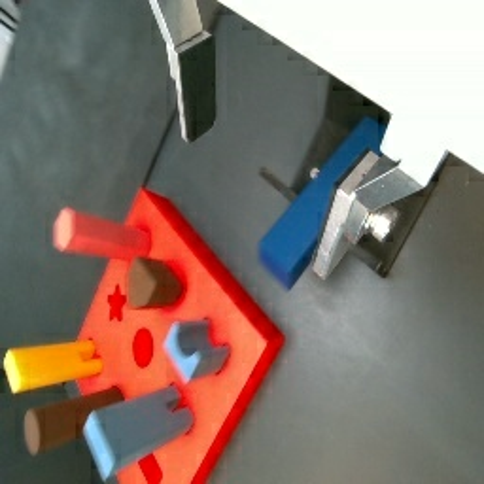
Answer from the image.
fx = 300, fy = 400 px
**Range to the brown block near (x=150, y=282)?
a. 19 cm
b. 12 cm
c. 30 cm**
c. 30 cm

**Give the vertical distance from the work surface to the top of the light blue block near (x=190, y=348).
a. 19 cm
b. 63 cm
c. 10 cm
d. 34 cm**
c. 10 cm

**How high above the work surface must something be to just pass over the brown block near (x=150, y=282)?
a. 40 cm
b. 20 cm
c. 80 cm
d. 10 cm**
d. 10 cm

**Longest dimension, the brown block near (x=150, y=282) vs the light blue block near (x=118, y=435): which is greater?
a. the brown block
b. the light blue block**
b. the light blue block

